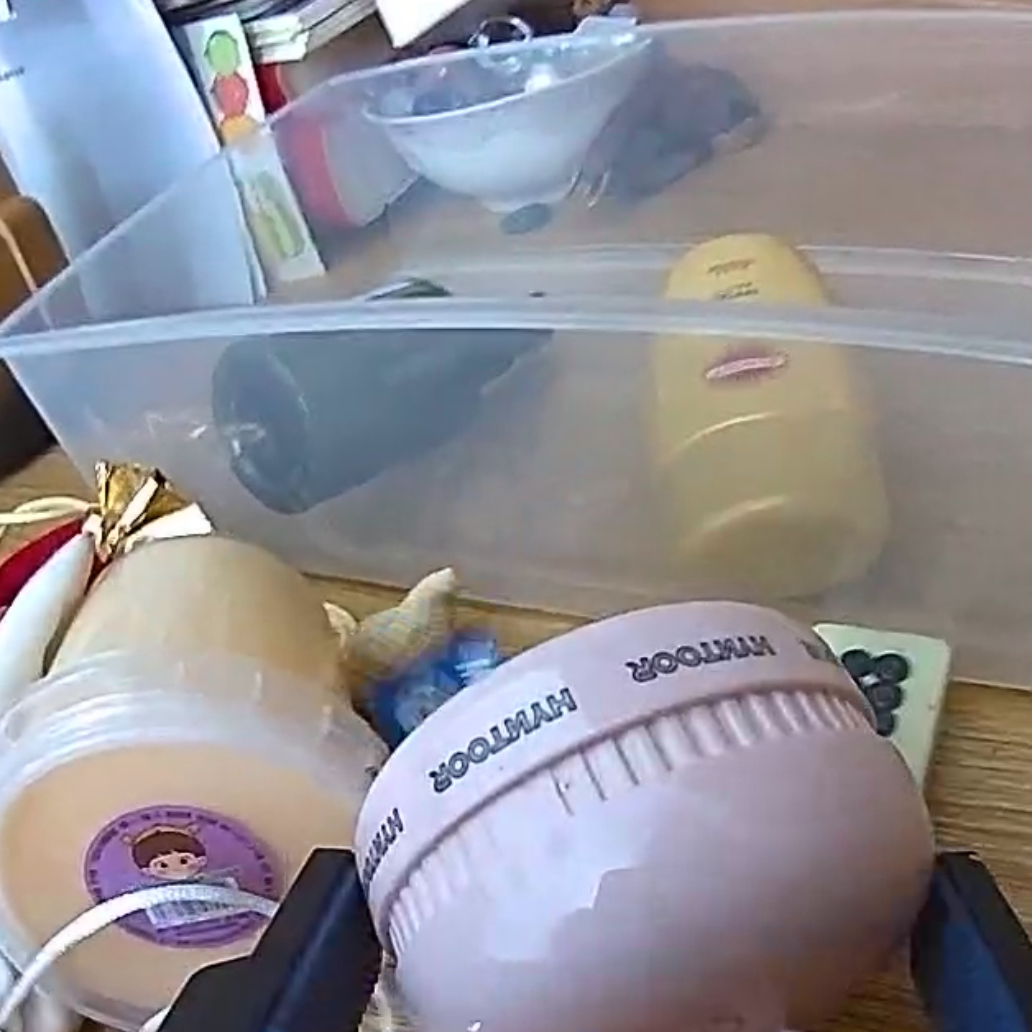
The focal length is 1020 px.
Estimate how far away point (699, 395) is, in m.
0.141
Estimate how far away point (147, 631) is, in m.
0.137
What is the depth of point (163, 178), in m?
0.330
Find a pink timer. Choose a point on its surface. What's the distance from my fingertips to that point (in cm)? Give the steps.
Where the fingertips would meet: pixel (647, 900), depth ~ 12.9 cm
Pink timer: pixel (640, 861), depth ~ 8.7 cm
Ahead = object depth - fingertip depth = 8.7 - 12.9 = -4.2 cm
Right of the fingertips ~ -0.1 cm
Down from the fingertips ~ -1.5 cm
Straight-line distance = sqrt(ahead**2 + right**2 + down**2) = sqrt((-4.2)**2 + (-0.1)**2 + (-1.5)**2) = 4.5 cm
